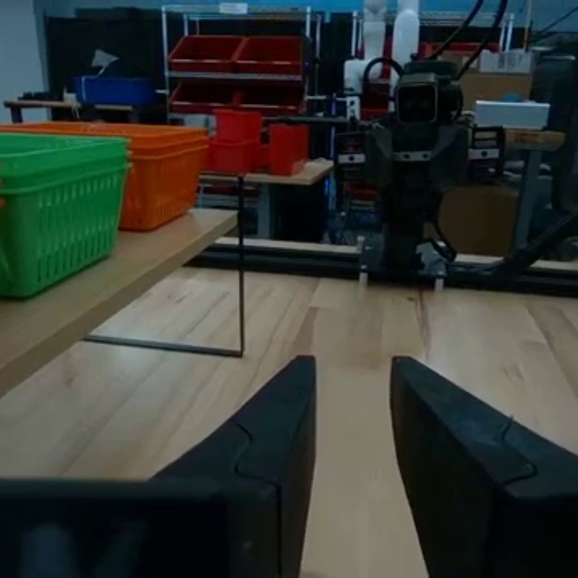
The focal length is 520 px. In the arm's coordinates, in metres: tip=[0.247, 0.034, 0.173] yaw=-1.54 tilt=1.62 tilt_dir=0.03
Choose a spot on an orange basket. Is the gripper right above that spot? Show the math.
Orange basket: at (166, 146)
Spot straight below the gripper: below the image
Error right in the image ≈ -0.122 m
Error up in the image ≈ 0.301 m
Image right, in the arm's axes = (cos(yaw), sin(yaw)) = (cos(-1.54), sin(-1.54)) = (0.031, -1.000)
Image up, in the arm's axes = (-sin(yaw), cos(yaw)) = (1.000, 0.031)
Move = error right × image right + error up × image up = -0.122 × (0.031, -1.000) + 0.301 × (1.000, 0.031) = (0.297, 0.131) m
New position = tip + move = (0.247, 0.034) + (0.297, 0.131) = (0.544, 0.165) m
Distance to move = √(0.297² + 0.131²) = 0.325 m
Lined up (within 0.02 m)? 0.325 ≥ 0.02, so no
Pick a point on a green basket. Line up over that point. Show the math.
Green basket: at (58, 174)
Spot straight below the gripper: below the image
Error right in the image ≈ -0.138 m
Error up in the image ≈ 0.163 m
Image right, in the arm's axes = (cos(yaw), sin(yaw)) = (cos(-1.54), sin(-1.54)) = (0.031, -1.000)
Image up, in the arm's axes = (-sin(yaw), cos(yaw)) = (1.000, 0.031)
Move = error right × image right + error up × image up = -0.138 × (0.031, -1.000) + 0.163 × (1.000, 0.031) = (0.159, 0.143) m
New position = tip + move = (0.247, 0.034) + (0.159, 0.143) = (0.406, 0.177) m
Distance to move = √(0.159² + 0.143²) = 0.214 m
Lined up already (within 0.02 m)? 0.214 ≥ 0.02, so no
